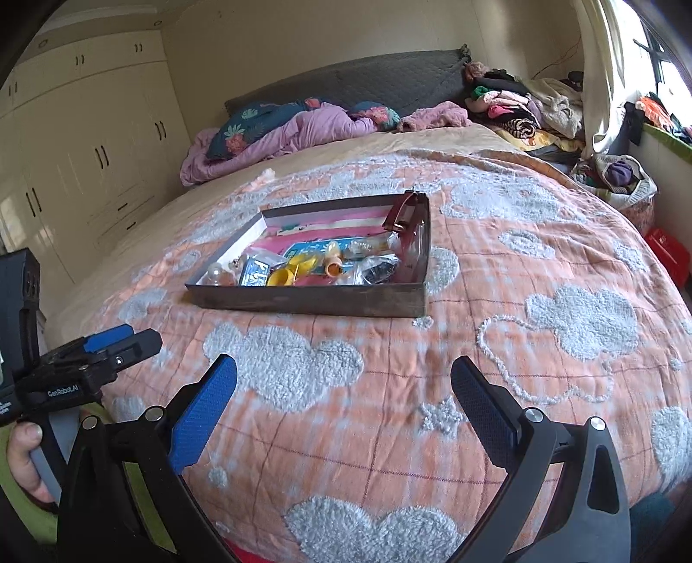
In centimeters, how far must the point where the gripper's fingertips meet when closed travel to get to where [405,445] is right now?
8.5

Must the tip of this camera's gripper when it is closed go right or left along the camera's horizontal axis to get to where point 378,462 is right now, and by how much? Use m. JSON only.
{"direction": "right", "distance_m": 0.022}

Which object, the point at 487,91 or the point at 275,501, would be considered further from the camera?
the point at 487,91

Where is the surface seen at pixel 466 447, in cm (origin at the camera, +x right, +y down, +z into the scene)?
(8.0, 10.7, 13.7)

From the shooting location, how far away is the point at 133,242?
879mm

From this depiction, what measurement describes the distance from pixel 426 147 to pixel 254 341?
904mm

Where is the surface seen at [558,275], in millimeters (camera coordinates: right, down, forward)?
(239, -10, 225)

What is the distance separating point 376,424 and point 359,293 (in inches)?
4.53

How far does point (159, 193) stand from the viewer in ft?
6.79

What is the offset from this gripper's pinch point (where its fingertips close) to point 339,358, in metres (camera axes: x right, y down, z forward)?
(-0.005, 0.029, 0.101)

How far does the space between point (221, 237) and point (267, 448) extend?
464 mm

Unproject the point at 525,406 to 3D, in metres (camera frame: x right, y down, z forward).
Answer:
(0.130, 0.086, 0.142)

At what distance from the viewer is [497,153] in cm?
60.3

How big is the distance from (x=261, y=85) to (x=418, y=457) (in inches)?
109.05

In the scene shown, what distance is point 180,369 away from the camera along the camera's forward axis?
253 mm

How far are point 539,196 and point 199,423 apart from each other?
0.55 m

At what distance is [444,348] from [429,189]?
0.39 m

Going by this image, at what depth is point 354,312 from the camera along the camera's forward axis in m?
0.26

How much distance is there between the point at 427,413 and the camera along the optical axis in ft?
0.55

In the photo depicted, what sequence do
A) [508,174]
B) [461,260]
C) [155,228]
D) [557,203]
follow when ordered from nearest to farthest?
[461,260], [557,203], [508,174], [155,228]

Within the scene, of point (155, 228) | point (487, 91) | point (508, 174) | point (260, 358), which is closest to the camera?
point (260, 358)

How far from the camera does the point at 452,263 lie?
28.2cm

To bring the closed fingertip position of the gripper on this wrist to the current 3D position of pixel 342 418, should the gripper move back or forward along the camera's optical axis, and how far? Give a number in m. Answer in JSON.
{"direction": "forward", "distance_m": 0.055}

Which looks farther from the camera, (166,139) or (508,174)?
(166,139)

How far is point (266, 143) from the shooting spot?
4.695 ft

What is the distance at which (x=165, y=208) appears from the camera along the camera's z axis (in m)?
1.26

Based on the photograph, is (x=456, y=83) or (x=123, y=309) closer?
(x=123, y=309)
